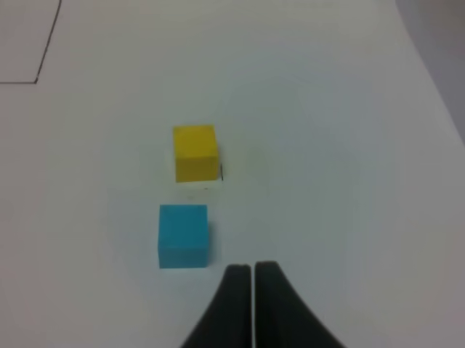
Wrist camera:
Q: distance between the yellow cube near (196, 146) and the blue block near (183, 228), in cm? 8.6
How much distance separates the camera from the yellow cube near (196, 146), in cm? 40.5
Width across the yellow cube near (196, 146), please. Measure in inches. 1.5
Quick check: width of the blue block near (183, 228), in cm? 3.9
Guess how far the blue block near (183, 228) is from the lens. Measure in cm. 35.5
